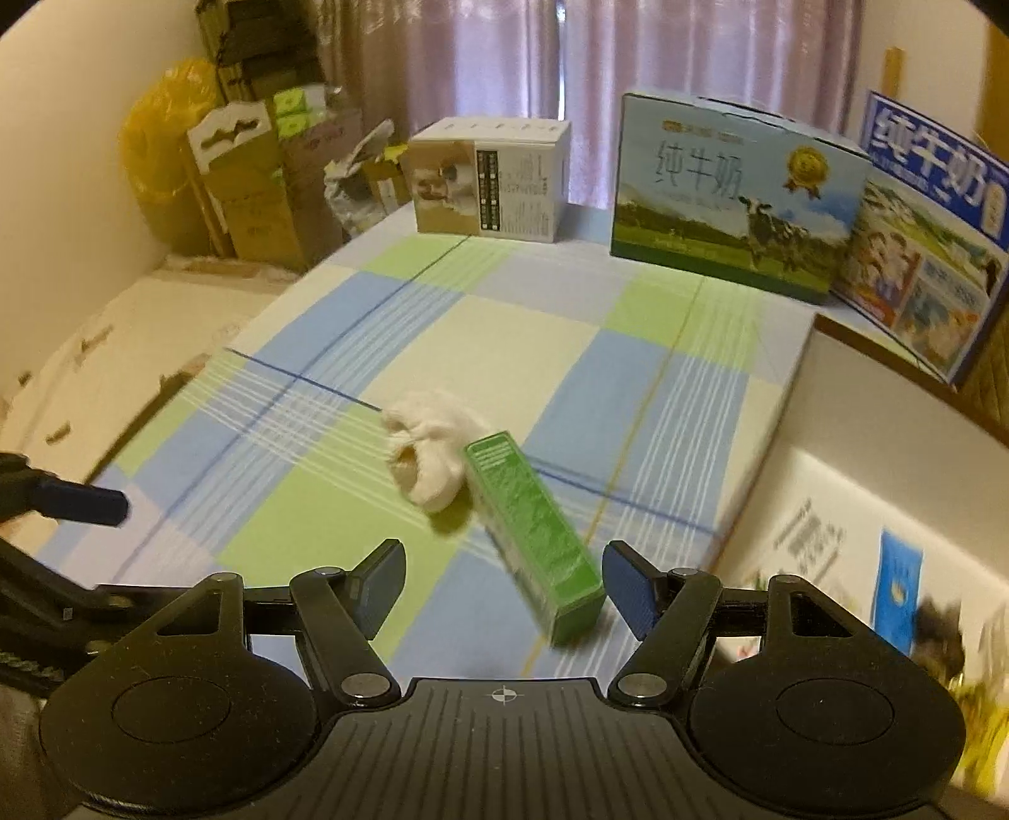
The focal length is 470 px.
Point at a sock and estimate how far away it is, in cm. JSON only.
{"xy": [426, 451], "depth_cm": 27.5}
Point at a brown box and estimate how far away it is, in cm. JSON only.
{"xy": [789, 429], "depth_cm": 31.9}
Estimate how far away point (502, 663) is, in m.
0.23
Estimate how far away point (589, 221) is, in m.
0.58
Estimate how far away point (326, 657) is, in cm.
6.3
